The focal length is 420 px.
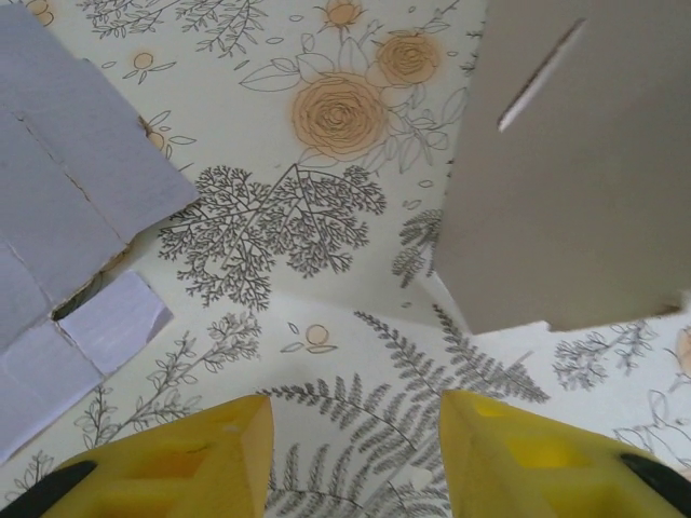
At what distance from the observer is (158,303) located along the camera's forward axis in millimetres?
149

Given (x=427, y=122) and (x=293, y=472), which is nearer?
(x=293, y=472)

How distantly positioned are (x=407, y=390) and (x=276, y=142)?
10.7 centimetres

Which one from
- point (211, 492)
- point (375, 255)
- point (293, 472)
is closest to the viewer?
point (211, 492)

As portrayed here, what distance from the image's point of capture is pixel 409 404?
0.466 ft

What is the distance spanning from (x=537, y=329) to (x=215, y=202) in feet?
0.422

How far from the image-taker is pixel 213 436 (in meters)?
0.072

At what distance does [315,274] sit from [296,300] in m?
0.012

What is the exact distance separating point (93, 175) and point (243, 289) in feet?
0.230

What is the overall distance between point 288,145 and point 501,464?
141 millimetres

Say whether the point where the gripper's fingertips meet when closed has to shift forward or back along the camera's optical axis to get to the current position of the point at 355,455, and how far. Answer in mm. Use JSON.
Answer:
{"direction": "forward", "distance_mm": 43}

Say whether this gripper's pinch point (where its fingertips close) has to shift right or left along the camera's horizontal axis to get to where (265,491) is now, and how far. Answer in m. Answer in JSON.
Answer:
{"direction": "left", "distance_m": 0.019}

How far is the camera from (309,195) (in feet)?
0.536

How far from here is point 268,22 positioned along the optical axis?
188 mm

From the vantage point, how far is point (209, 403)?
5.54 inches

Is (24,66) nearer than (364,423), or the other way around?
(364,423)

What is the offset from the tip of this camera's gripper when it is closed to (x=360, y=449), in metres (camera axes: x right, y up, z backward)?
(0.002, -0.028, -0.044)

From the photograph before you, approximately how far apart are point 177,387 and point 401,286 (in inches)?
3.35

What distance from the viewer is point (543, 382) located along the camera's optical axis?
5.70 inches

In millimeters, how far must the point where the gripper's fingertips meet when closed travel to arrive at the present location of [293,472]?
58

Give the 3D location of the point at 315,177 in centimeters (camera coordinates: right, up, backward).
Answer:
(-1.3, 3.2, -16.6)

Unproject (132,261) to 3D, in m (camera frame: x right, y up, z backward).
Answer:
(-0.080, -0.001, -0.155)

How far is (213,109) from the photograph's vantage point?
0.570ft

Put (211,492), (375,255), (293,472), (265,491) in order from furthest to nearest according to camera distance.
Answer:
(375,255)
(293,472)
(265,491)
(211,492)

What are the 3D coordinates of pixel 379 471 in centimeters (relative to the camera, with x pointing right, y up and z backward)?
(1.0, -6.9, -13.6)

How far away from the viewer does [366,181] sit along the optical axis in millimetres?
166
